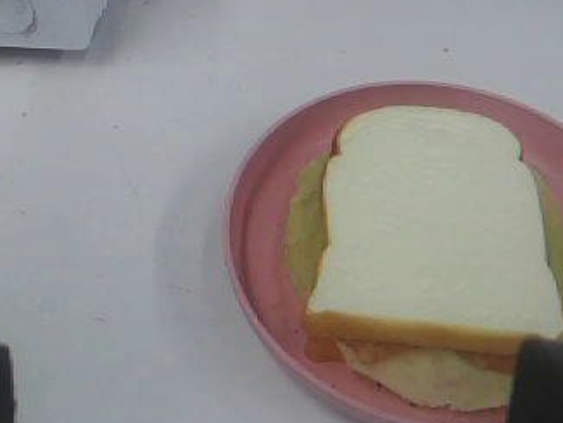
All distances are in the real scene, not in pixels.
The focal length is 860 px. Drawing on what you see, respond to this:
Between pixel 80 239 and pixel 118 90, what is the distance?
0.377 ft

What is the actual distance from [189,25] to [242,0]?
0.044m

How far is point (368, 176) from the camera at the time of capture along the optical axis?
0.412 metres

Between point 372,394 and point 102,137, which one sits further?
point 102,137

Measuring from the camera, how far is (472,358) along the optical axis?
0.385 meters

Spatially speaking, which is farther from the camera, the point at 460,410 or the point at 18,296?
the point at 18,296

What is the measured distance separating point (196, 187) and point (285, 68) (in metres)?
0.113

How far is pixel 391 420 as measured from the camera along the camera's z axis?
36.5 centimetres

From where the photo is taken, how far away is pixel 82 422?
38.4 cm

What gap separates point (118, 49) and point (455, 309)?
290mm

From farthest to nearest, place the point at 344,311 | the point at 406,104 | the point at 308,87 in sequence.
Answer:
the point at 308,87
the point at 406,104
the point at 344,311

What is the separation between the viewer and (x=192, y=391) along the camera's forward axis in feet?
1.297

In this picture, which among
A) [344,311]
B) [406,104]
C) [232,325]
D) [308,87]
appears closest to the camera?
[344,311]

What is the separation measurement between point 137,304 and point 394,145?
0.488 ft

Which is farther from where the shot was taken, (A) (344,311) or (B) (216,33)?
(B) (216,33)

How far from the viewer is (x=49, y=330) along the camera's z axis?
41.3 cm

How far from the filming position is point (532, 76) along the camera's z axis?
54.1 cm

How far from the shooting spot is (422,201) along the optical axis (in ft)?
1.326

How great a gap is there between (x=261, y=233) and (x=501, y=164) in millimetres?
123

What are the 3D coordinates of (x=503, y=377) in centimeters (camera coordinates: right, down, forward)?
(9.7, 7.3, 38.6)

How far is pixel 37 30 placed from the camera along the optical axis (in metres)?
0.508

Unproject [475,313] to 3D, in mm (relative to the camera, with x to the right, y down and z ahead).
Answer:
(82, 43, 370)

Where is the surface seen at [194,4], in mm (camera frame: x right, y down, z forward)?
(-59, -141, 579)
